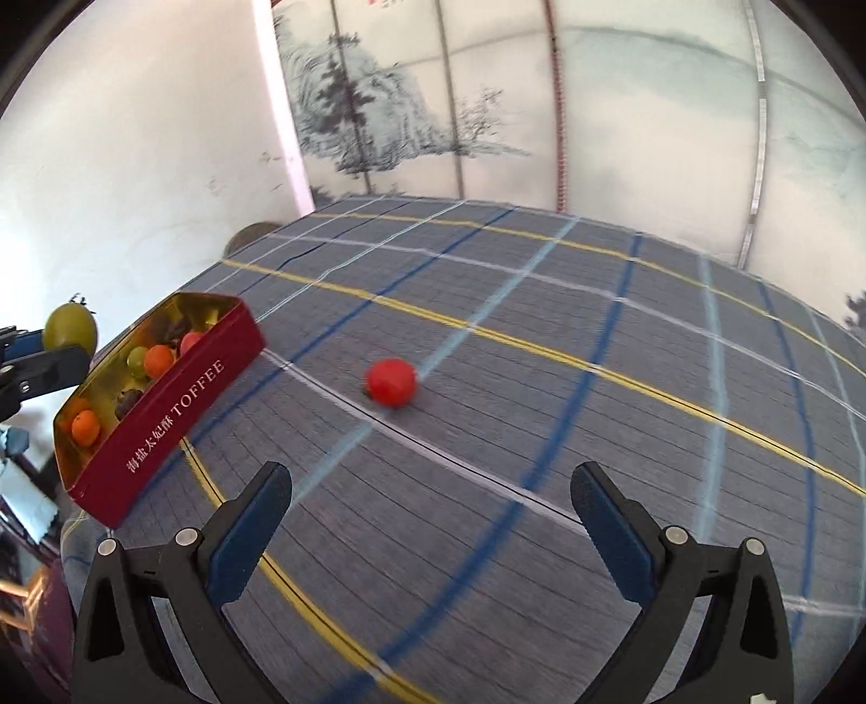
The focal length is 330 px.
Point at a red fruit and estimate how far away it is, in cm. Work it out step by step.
Location: (392, 382)
Opposite edges: (366, 380), (416, 384)
Span in the image = √((416 - 366)² + (384 - 380)²) = 50 px
True span ≈ 3.1 cm
Distance = focal length × true span / span in the image = 330 × 3.1 / 50 = 20.5 cm
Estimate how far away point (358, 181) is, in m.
1.369
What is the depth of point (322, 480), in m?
0.178
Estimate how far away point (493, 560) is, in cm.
13.4
